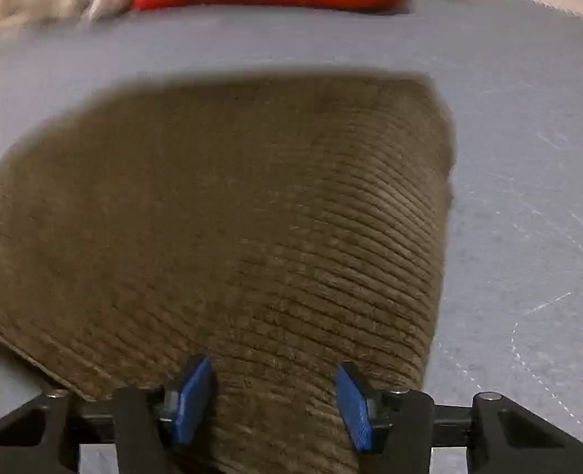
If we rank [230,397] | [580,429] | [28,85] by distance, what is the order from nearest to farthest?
[230,397], [580,429], [28,85]

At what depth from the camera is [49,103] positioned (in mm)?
522

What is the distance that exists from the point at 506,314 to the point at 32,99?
684mm

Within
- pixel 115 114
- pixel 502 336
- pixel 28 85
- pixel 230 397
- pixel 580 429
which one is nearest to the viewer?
pixel 230 397

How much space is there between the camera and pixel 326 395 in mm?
144

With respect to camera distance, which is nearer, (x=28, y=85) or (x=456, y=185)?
(x=456, y=185)

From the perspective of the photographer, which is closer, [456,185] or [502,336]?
[502,336]

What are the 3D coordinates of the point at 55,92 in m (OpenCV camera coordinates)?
(-0.364, -0.235, 0.547)

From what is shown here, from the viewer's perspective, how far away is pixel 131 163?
276 mm

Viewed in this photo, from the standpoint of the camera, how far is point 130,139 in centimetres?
29.4

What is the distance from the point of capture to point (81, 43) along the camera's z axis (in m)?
0.743

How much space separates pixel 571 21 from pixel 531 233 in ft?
3.490

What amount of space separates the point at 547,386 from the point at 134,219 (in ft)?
0.886

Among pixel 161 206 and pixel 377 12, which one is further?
pixel 377 12

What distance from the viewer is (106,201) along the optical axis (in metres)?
0.254

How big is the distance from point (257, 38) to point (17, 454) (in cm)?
68.0

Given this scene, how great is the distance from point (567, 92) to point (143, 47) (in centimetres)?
70.0

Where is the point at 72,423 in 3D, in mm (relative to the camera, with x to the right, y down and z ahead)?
(-48, 40, 76)

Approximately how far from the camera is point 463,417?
8.6 cm

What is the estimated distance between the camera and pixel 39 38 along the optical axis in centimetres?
87.6

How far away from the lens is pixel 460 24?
0.710 meters

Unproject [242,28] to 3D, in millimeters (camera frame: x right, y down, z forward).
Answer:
(-84, -378, 679)

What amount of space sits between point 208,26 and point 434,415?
2.553ft
